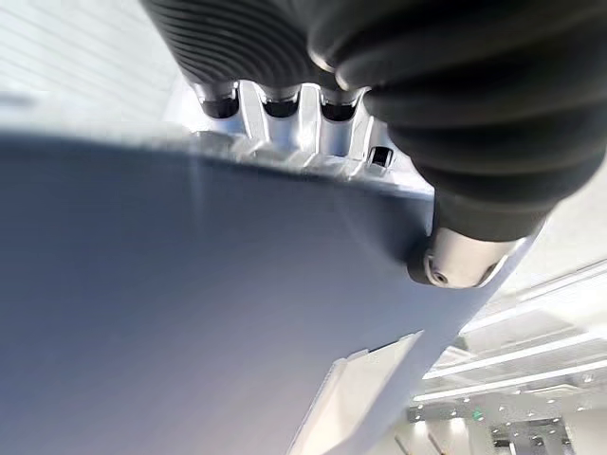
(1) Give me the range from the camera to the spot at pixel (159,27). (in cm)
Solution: Somewhere near 7.0 cm.
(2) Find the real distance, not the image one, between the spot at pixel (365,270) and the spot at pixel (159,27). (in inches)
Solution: ~3.6 in
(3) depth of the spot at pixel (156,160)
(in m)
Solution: About 0.055 m from the camera.
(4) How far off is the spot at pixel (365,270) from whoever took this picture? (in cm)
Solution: 10.7 cm, roughly.
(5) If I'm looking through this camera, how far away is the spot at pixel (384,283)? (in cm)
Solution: 11.8 cm.
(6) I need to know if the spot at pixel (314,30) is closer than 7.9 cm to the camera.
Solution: Yes
